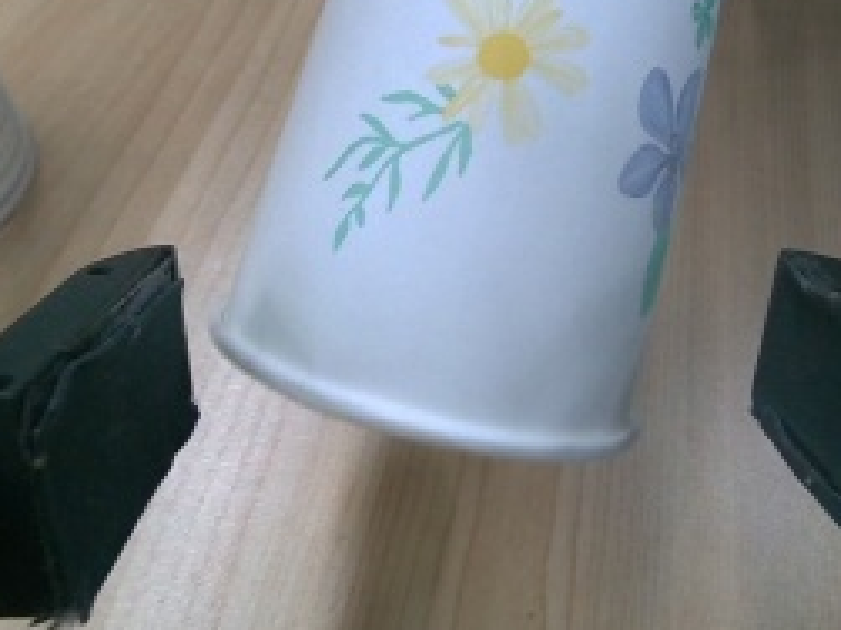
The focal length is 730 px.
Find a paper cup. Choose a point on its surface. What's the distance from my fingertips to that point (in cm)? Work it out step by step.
Where the fingertips would meet: at (493, 311), depth ≈ 11.2 cm
Paper cup: at (440, 306), depth ≈ 9.6 cm
Forward = object depth − fingertip depth = 9.6 − 11.2 = -1.6 cm
Right of the fingertips ≈ -0.8 cm
Down from the fingertips ≈ -0.1 cm
Distance = √(forward² + right² + down²) = √((-1.6)² + (-0.8)² + (-0.1)²) = 1.8 cm
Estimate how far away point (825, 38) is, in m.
0.263
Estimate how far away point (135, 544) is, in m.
0.156
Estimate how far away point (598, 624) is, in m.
0.152
